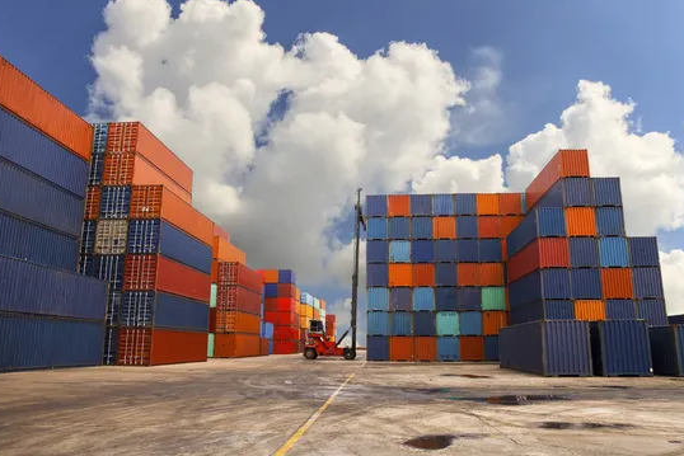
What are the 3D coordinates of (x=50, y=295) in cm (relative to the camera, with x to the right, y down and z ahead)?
(-1541, 356, 2619)

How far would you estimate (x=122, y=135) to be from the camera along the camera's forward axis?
3516 centimetres

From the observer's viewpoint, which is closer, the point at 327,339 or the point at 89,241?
the point at 89,241

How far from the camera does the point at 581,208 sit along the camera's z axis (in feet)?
118

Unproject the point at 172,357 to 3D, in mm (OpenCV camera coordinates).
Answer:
(-11932, 9120, 34890)

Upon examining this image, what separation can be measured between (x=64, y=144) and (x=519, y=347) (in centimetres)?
3086

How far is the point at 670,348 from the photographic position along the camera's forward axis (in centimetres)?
2576

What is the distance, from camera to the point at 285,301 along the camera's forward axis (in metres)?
77.0

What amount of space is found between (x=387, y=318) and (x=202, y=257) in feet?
55.0

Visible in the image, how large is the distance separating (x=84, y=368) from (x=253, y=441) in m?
23.7

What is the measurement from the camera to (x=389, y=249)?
45.1 m

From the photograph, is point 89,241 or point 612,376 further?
point 89,241

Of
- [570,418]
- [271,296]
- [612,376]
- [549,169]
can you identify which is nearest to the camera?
[570,418]

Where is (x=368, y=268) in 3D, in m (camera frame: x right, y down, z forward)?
(2.39, 3.72, 45.16)

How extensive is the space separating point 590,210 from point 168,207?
99.3 feet

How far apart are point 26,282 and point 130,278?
27.3ft

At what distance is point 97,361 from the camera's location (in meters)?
30.9

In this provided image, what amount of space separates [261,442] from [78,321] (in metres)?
24.9

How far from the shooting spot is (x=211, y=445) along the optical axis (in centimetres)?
781

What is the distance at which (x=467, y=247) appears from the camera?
147 ft

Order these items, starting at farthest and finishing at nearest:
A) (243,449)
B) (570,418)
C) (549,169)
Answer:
(549,169) → (570,418) → (243,449)

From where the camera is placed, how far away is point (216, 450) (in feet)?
24.4

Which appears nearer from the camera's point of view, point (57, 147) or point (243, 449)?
point (243, 449)
